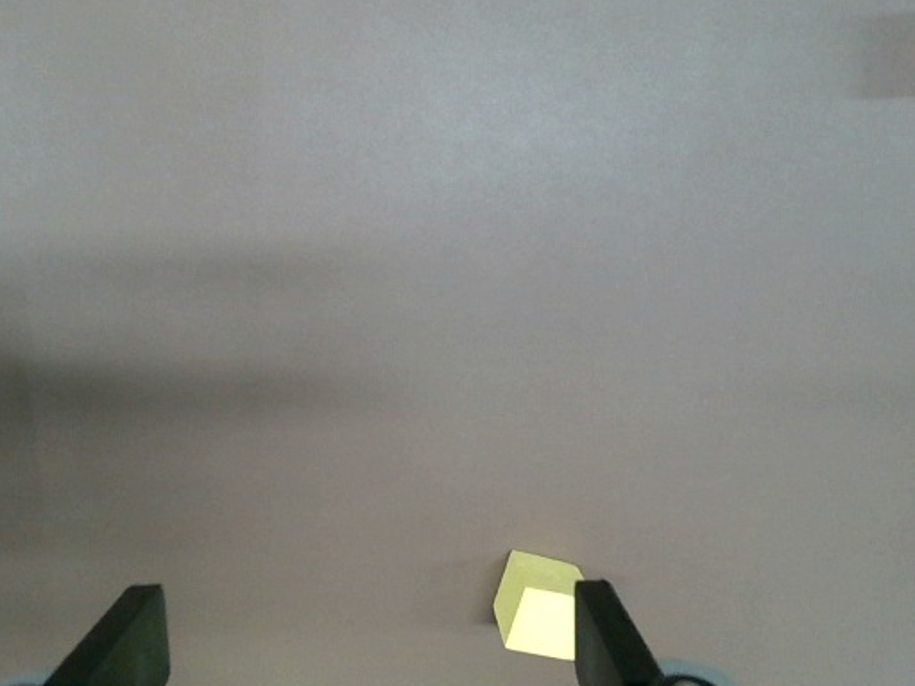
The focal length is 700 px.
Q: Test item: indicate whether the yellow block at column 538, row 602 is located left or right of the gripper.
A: Right
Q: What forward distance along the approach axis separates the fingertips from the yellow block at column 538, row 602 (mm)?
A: ~378 mm
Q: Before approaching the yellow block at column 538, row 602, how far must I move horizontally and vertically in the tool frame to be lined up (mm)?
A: Right: 112 mm, down: 198 mm
